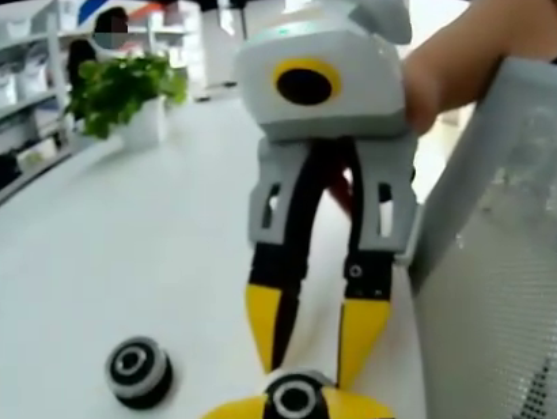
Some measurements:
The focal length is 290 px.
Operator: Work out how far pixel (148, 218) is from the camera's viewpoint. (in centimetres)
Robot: About 33.7 cm.
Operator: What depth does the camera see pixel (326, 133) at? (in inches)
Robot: About 5.7 in.
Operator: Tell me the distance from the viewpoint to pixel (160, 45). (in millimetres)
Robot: About 3239 mm.
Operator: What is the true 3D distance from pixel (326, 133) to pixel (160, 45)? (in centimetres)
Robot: About 413.1 cm.
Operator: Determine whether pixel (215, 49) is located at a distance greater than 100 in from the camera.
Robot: Yes.
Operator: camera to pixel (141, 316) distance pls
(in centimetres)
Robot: About 19.1 cm.
